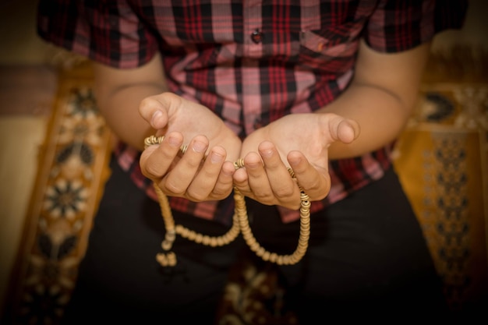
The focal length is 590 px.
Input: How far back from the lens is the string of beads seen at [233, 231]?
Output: 57.4 centimeters.
